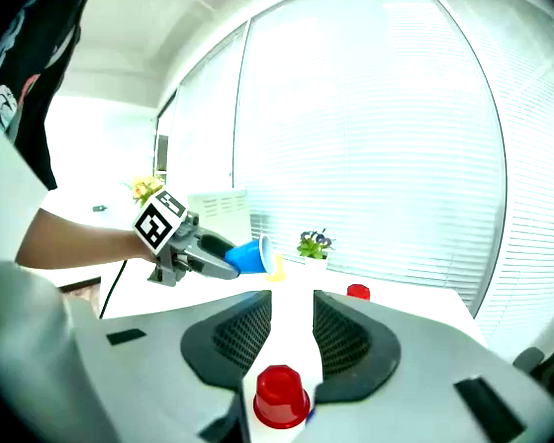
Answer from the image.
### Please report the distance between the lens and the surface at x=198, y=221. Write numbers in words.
twenty-seven centimetres

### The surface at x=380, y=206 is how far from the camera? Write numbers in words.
thirty-nine centimetres

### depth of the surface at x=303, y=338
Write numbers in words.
twenty-four centimetres

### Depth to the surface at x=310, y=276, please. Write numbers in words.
forty-six centimetres

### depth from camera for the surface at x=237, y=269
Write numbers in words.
twenty-five centimetres

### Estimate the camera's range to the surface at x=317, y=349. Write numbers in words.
twenty-one centimetres

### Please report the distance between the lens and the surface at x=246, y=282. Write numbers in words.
forty-four centimetres

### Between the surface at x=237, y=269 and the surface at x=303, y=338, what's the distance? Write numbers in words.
eighteen centimetres

